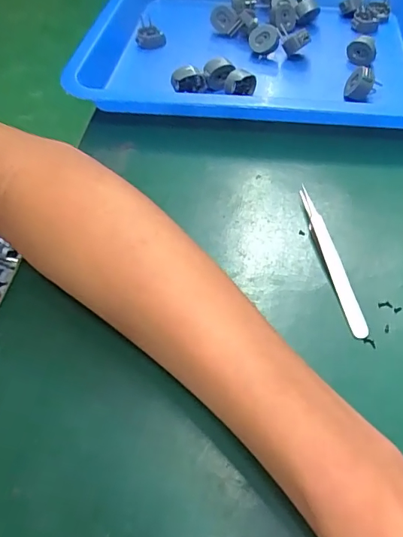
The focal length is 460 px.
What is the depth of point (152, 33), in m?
0.457
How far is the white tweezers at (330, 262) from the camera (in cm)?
29.3
